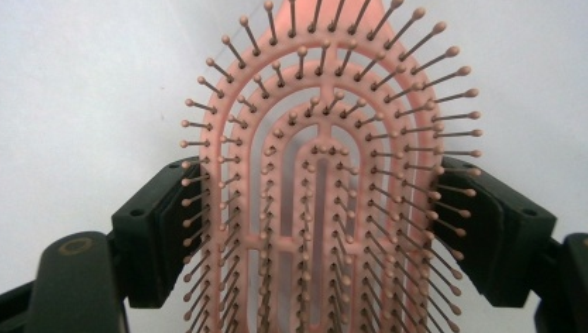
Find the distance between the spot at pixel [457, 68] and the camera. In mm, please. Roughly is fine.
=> 139
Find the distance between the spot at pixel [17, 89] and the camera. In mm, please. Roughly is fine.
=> 138
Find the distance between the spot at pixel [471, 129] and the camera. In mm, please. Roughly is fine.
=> 136
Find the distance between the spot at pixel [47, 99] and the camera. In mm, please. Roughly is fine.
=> 138
